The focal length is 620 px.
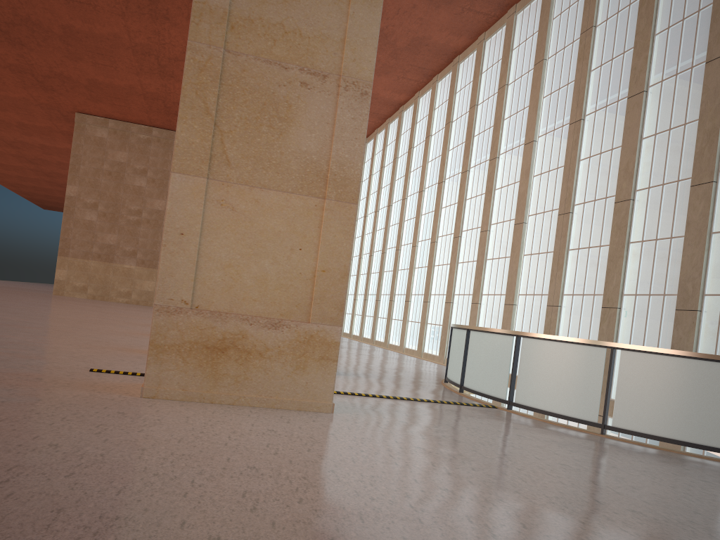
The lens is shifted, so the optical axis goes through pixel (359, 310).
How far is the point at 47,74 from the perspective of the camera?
48.6m

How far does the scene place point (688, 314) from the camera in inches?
670

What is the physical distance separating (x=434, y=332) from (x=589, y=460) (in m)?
25.8

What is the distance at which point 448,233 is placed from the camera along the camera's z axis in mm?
34483

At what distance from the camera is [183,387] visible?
978cm

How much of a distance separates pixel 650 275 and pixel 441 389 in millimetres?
7747

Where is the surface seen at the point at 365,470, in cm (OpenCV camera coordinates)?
(7, 175, 685)

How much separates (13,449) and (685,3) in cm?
2122

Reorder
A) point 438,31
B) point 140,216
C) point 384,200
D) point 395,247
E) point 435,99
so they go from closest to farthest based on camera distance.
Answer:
point 438,31 → point 435,99 → point 395,247 → point 384,200 → point 140,216

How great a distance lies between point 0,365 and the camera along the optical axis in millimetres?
11081

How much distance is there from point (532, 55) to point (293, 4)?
2068 centimetres

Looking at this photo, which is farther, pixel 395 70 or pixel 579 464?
pixel 395 70

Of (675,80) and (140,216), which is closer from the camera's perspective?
(675,80)

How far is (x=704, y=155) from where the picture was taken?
56.3 ft

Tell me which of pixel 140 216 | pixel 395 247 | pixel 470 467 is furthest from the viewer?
pixel 140 216

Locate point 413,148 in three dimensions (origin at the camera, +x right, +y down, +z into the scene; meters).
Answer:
(3.65, -11.01, 42.25)

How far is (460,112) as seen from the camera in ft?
115

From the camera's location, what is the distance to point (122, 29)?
38.4 meters

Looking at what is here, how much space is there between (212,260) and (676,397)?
27.3ft

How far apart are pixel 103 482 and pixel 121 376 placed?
6693 mm

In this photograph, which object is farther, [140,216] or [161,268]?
[140,216]

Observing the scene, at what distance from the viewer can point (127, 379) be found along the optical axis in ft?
37.1

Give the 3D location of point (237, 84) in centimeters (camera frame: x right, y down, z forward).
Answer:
(-195, -360, 991)
